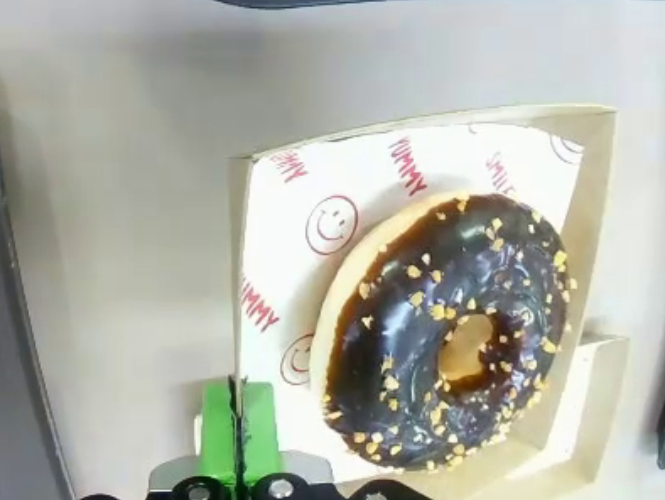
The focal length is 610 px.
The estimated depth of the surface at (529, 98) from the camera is 14.2 in.
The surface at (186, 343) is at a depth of 13.9 in.
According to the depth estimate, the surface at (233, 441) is 4.9 in from the camera.
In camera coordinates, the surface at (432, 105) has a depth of 13.6 in.
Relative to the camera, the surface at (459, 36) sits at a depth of 13.3 in.
